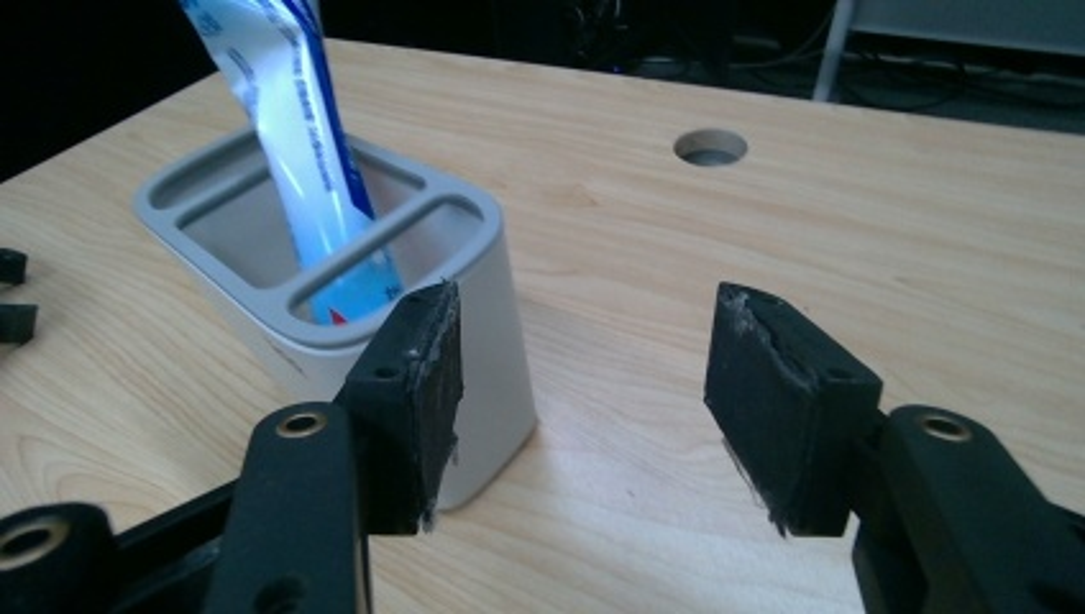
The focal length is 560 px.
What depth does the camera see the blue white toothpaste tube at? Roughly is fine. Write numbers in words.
nineteen centimetres
